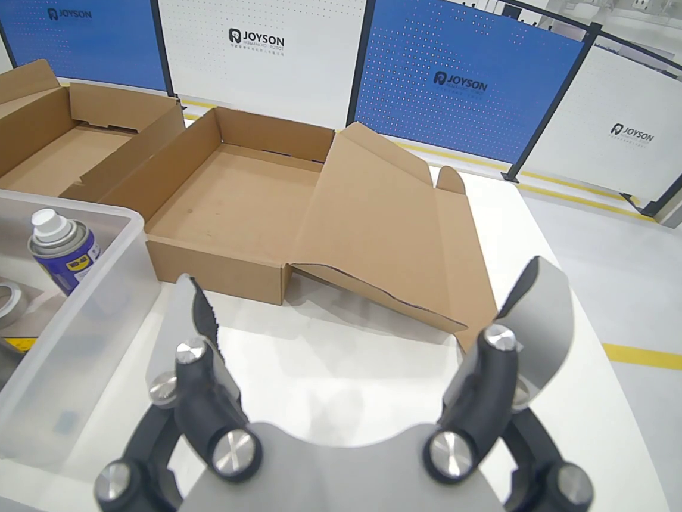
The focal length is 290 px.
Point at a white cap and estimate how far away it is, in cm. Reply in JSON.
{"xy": [51, 226], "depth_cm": 20.0}
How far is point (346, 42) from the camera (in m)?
1.866
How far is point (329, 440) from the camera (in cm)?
23.8
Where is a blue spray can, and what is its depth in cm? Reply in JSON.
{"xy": [64, 246], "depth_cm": 20.9}
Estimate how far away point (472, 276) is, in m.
0.388
